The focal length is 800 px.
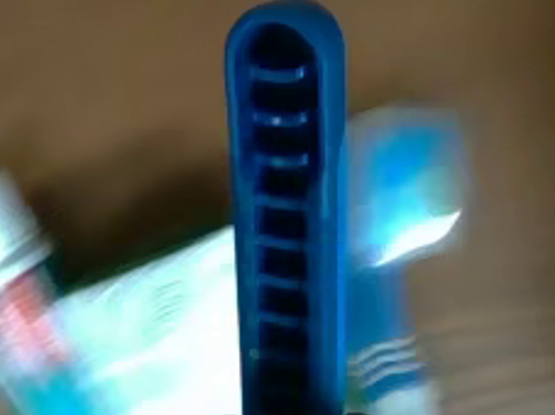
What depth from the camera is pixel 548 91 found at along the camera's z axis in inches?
7.88

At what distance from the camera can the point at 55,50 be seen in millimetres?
196

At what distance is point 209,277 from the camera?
177 mm

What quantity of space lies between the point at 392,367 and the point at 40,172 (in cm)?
10.5

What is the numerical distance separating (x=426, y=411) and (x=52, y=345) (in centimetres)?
10.1

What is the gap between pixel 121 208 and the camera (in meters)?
0.20

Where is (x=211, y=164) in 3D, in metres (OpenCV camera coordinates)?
(-0.017, -0.011, 0.203)

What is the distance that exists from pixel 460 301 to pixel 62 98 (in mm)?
116

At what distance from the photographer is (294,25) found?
0.07 meters

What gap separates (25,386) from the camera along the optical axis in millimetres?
193

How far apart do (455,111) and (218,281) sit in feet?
0.25

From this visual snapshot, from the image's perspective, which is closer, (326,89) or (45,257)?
(326,89)

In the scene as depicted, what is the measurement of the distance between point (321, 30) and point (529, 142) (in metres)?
0.14

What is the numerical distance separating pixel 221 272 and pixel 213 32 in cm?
6.0

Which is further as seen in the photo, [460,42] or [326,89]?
[460,42]

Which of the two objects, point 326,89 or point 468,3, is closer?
point 326,89

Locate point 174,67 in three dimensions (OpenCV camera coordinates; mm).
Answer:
(-25, -35, 197)

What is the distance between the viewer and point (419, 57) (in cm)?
19.8

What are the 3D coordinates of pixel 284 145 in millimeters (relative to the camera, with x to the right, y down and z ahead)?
(1, -6, 78)

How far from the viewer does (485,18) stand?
19.6cm

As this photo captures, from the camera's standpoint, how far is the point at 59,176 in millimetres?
203
